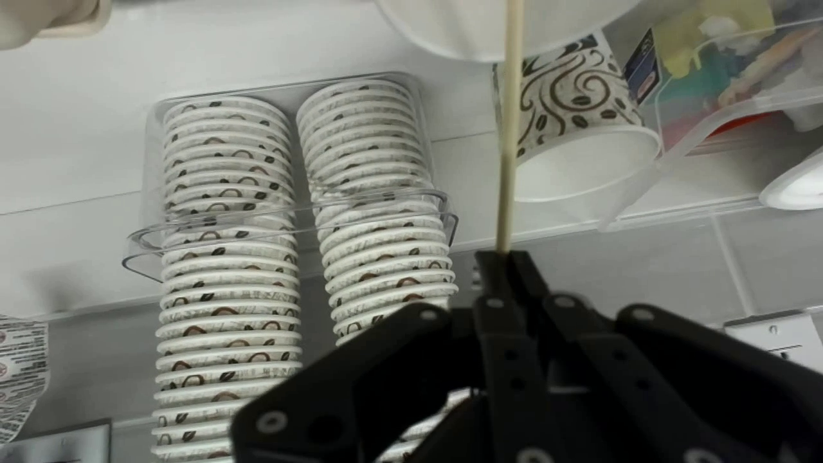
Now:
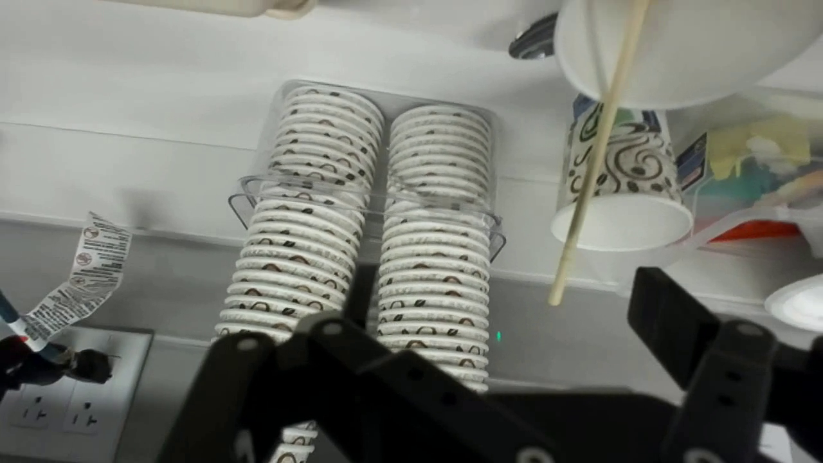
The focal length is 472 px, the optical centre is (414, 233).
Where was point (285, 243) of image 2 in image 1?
[202, 297]
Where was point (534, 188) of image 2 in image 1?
[481, 141]
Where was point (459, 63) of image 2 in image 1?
[343, 27]
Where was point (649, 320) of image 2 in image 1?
on the gripper
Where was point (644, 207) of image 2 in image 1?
[599, 141]
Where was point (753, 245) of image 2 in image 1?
[730, 137]
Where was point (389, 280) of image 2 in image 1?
[339, 301]
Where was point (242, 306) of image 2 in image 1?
[172, 385]
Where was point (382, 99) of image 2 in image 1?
[275, 94]
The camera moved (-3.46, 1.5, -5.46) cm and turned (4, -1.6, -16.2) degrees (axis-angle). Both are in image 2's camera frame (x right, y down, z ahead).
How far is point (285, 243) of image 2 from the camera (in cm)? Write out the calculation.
Match in image 1: (202, 297)
Lens distortion: small
Corrected for the turn = (202, 297) rotated by (-4, 1.6, 16.2) degrees = (202, 270)
Parallax in x = 202 - 285 = -83 px
Pixels from centre = 202 - 414 = -212 px
Depth = (focal length × move right - pixels from centre × move ahead) / parallax = (472 × (-3.46) - (-212) × (-5.46)) / (-83) = (-1633.12 - 1157.52) / (-83) = -2790.64 / (-83) = 33.6 cm
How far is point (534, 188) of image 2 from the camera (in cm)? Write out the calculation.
Match in image 1: (481, 141)
Lens distortion: small
Corrected for the turn = (481, 141) rotated by (-4, 1.6, 16.2) degrees = (512, 198)
Parallax in x = 512 - 534 = -22 px
Pixels from centre = 512 - 414 = 98 px
Depth = (focal length × move right - pixels from centre × move ahead) / parallax = (472 × (-3.46) - 98 × (-5.46)) / (-22) = (-1633.12 - (-535.08)) / (-22) = -1098.04 / (-22) = 49.9 cm
